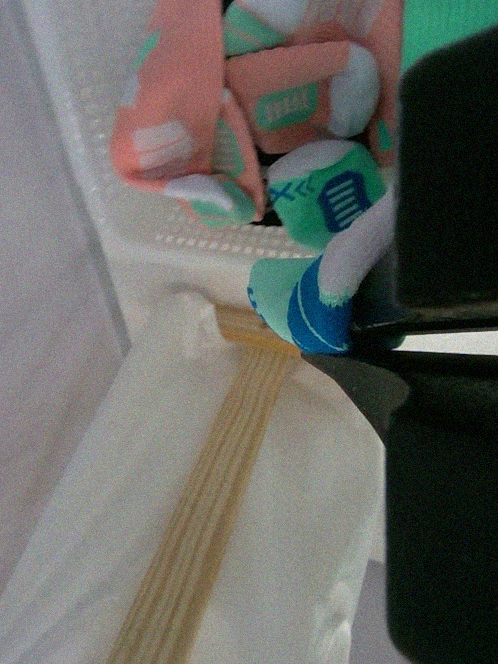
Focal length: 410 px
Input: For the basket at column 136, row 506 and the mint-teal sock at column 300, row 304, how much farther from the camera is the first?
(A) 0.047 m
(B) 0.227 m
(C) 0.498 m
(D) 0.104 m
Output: B
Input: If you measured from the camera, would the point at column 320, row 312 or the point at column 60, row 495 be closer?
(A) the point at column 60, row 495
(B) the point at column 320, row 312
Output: B
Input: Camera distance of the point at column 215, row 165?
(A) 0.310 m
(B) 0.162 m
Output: A
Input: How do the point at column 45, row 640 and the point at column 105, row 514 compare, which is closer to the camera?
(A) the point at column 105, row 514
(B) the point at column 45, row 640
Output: B
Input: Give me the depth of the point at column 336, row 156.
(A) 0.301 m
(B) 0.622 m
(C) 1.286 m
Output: A
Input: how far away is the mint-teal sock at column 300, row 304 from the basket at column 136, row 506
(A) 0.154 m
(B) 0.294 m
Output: B
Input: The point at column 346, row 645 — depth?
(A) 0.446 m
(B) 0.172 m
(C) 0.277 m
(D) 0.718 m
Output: C
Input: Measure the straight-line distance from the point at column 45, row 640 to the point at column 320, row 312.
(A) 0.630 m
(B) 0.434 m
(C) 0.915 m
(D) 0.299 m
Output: D
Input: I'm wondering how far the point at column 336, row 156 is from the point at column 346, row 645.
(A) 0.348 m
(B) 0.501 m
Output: A
